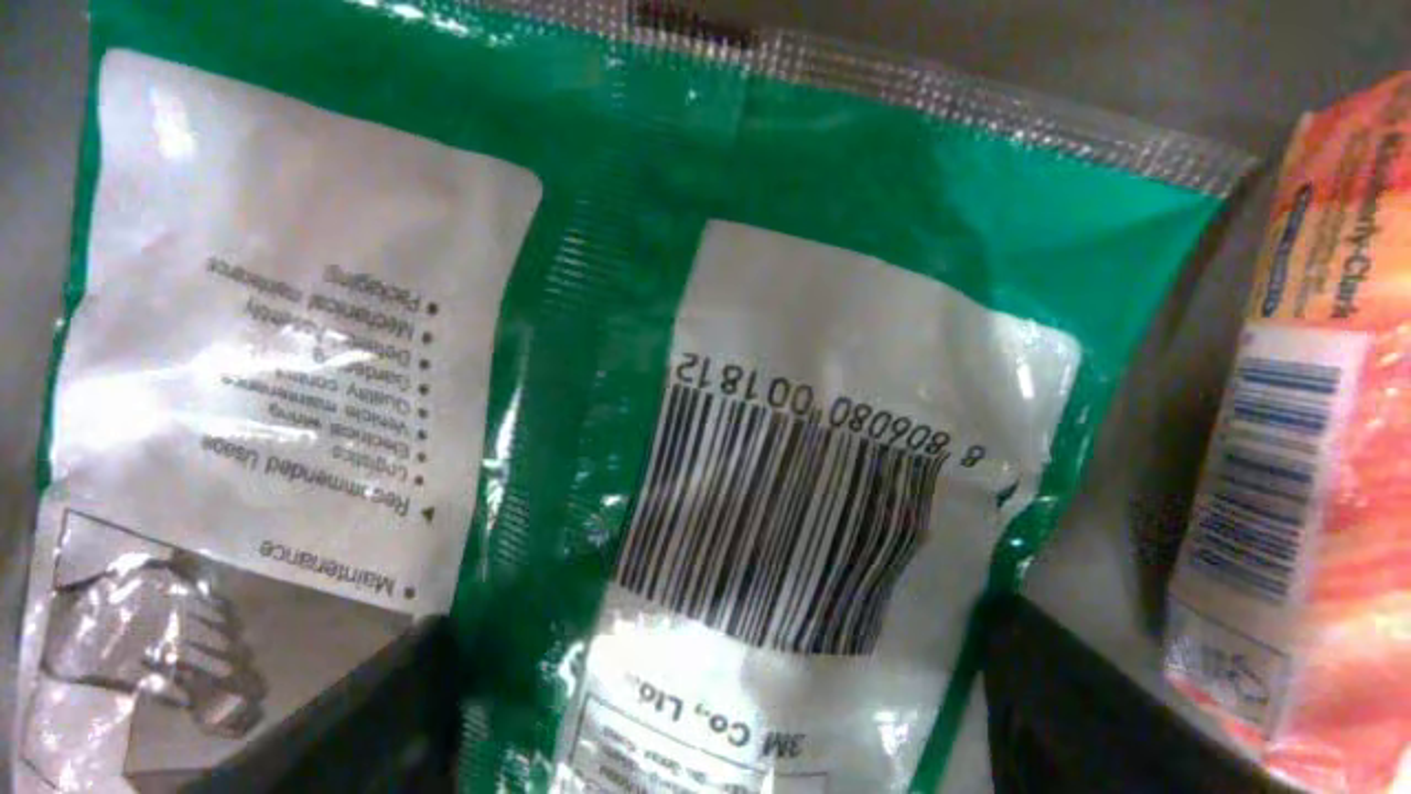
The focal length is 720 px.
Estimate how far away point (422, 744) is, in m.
0.082
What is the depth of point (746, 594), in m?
0.084
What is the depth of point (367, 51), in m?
0.083
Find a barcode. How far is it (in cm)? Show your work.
Pixel: (781, 517)
Edges: (641, 491), (904, 567)
Apparent span = √((904 − 641)² + (567 − 491)²) = 274 px
Real span ≈ 3.2 cm
Depth = focal length × real span ÷ apparent span = 720 × 3.2 ÷ 274 = 8.4 cm
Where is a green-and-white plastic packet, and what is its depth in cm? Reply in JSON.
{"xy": [625, 298], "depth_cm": 8.2}
